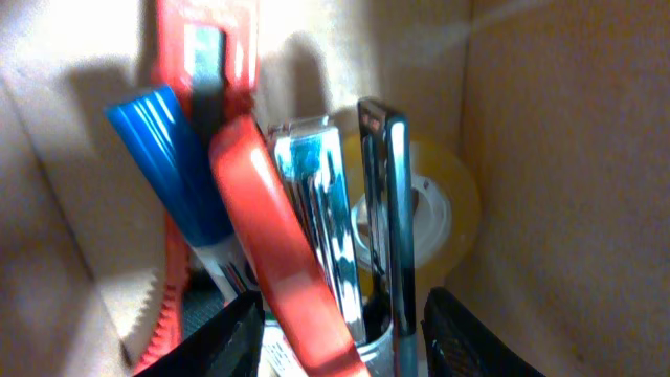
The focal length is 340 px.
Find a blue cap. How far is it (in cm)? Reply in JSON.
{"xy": [150, 122], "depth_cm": 7.2}
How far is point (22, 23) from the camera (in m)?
0.083
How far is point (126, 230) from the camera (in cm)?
10.8
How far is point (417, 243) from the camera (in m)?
0.114
